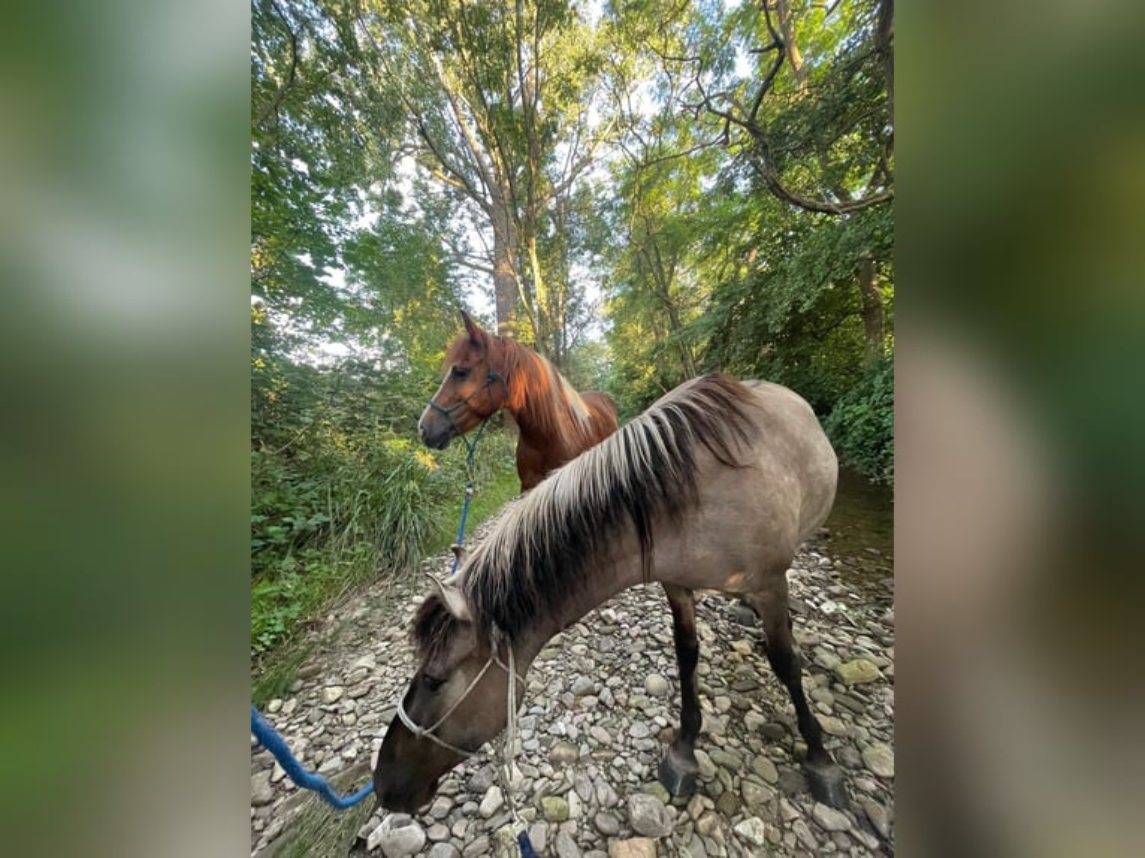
The image puts the dun horse at x=612, y=541 at a depth of 1158 mm.
The depth of the rope on ground at x=296, y=766 is 914 mm.
